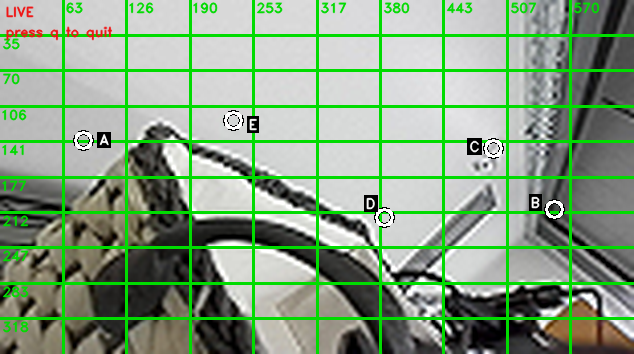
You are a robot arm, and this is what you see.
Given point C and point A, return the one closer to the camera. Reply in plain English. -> Point A is in front.
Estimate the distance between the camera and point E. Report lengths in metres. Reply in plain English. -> I'd say 0.57 metres.
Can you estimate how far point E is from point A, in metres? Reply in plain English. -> 0.21 metres
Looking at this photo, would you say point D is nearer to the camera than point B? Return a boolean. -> True
